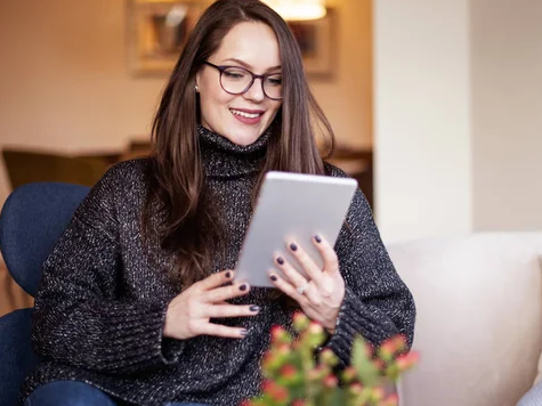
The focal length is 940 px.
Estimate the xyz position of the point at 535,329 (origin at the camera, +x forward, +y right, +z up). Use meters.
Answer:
(2.17, 0.61, -0.29)

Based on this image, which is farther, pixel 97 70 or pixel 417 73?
pixel 97 70

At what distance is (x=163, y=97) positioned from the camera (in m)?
1.93

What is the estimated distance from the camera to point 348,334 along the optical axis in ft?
5.24

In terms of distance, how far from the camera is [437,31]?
366 centimetres

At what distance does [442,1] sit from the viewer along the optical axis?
12.0 ft

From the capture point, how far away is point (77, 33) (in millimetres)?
7636

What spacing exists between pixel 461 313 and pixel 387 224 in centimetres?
152

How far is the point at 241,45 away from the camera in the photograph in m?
1.81

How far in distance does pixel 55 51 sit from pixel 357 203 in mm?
6225

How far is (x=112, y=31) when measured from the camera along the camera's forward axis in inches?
299

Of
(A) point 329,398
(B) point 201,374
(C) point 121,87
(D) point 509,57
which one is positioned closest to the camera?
(A) point 329,398

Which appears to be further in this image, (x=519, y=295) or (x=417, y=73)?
(x=417, y=73)

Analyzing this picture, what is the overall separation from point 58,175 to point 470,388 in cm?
368

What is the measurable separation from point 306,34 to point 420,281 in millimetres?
5121

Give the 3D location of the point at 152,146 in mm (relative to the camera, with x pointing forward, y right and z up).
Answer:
(1969, -249, 119)

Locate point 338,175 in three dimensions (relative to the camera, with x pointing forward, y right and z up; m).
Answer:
(1.92, 0.14, 0.06)

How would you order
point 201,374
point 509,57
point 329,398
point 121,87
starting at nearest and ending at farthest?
point 329,398 < point 201,374 < point 509,57 < point 121,87

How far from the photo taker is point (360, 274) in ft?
5.76

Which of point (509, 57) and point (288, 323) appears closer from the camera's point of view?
point (288, 323)

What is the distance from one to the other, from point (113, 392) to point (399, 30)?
2.39 metres

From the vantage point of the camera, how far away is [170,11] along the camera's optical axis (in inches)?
293

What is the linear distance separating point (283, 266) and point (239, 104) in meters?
0.47
